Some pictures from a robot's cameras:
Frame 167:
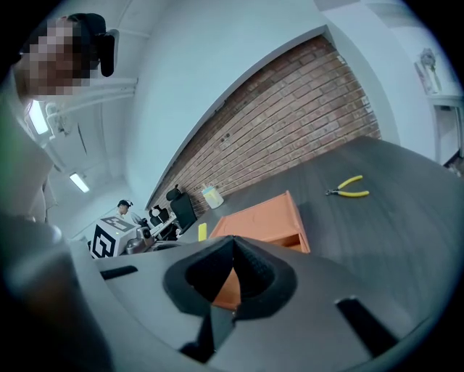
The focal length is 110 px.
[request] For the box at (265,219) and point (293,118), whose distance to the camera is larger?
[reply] point (293,118)
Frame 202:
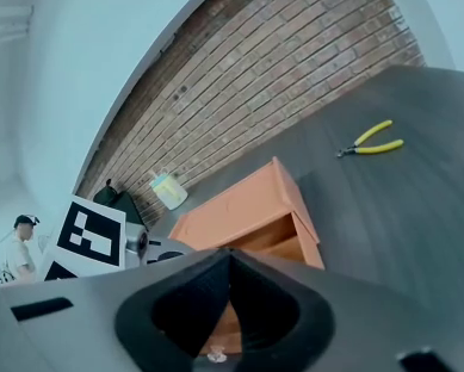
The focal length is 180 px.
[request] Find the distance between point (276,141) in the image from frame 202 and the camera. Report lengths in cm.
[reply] 64.2 cm
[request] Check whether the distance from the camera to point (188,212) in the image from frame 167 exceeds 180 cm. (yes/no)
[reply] no
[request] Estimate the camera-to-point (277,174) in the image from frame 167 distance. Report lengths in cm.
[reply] 67.7 cm
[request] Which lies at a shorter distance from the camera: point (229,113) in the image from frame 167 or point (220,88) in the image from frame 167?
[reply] point (220,88) in the image from frame 167
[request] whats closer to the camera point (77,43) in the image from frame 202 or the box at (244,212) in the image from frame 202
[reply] the box at (244,212) in the image from frame 202
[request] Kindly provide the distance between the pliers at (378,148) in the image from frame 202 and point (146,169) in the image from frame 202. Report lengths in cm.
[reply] 135.0 cm
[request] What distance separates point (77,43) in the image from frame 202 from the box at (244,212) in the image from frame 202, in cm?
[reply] 138.7 cm
